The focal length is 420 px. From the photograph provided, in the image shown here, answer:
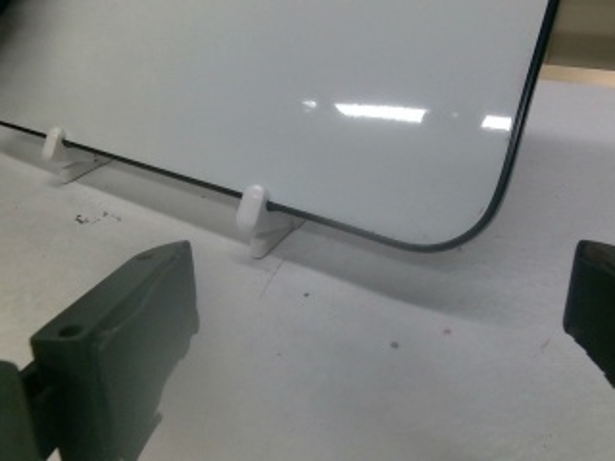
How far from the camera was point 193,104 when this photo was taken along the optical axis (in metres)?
0.224

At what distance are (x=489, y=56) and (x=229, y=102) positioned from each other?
12.3cm

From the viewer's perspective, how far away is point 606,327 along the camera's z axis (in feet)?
0.261

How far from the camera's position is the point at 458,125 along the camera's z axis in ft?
0.517

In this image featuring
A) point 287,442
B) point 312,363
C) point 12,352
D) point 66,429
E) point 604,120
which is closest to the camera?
point 66,429

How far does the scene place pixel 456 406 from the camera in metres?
0.140

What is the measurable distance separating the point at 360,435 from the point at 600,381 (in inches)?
3.42

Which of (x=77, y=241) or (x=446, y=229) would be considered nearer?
(x=446, y=229)

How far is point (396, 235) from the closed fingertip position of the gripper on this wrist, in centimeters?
6.0

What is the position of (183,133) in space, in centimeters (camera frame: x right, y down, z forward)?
(-6.5, -5.1, 22.7)

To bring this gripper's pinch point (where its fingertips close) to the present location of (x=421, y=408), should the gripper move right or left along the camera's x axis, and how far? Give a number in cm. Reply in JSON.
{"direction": "right", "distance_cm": 2.1}

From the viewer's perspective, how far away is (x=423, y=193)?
0.163 metres

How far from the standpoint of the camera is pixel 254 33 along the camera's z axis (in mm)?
206

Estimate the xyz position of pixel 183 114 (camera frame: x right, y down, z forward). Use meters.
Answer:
(-0.065, -0.062, 0.228)

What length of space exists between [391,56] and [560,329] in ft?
0.426

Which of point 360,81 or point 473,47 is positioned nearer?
point 473,47

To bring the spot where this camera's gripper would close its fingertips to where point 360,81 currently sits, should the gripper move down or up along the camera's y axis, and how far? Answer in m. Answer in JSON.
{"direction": "up", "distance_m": 0.070}

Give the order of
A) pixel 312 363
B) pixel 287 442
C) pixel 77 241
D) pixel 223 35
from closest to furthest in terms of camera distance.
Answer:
1. pixel 287 442
2. pixel 312 363
3. pixel 223 35
4. pixel 77 241

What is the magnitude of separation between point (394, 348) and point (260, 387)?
0.053 meters

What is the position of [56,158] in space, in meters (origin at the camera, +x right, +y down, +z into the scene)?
(-0.160, -0.046, 0.282)

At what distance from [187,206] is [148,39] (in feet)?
0.318

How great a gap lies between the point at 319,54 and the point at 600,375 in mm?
171

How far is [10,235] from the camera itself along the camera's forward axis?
0.837ft

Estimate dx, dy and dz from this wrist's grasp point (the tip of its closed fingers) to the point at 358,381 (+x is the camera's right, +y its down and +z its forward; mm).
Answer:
(0, 49, 42)

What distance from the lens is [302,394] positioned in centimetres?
15.2

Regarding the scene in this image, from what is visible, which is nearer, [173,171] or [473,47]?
[473,47]

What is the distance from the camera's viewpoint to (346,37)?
0.182m
